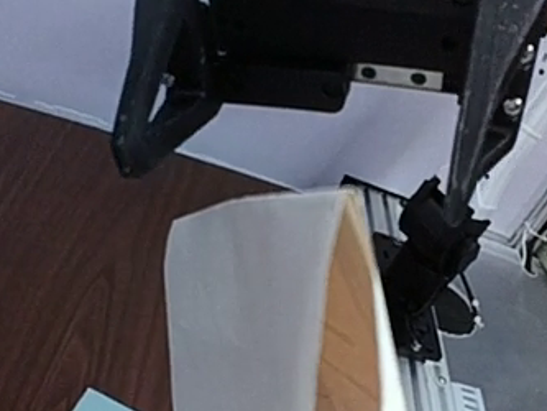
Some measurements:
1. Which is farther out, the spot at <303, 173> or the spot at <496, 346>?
spot at <303, 173>
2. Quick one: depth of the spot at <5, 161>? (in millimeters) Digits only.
589
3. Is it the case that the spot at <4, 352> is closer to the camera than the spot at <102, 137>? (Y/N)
Y
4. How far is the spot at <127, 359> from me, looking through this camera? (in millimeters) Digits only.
442
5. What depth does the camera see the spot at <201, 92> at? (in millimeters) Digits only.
203
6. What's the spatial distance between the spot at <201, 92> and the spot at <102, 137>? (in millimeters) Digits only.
524
